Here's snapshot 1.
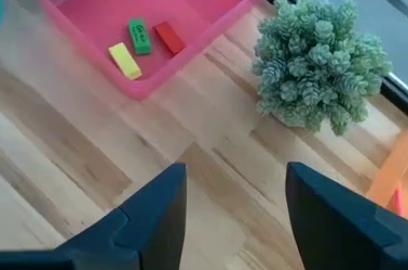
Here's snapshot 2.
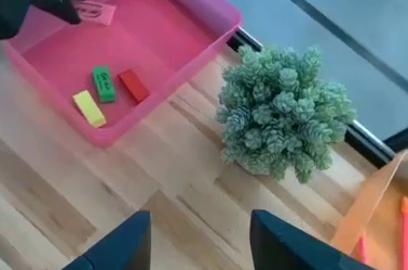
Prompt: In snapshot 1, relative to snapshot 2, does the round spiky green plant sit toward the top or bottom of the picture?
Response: top

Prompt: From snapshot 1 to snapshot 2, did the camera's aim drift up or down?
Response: up

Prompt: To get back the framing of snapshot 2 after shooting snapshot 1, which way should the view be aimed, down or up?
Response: up

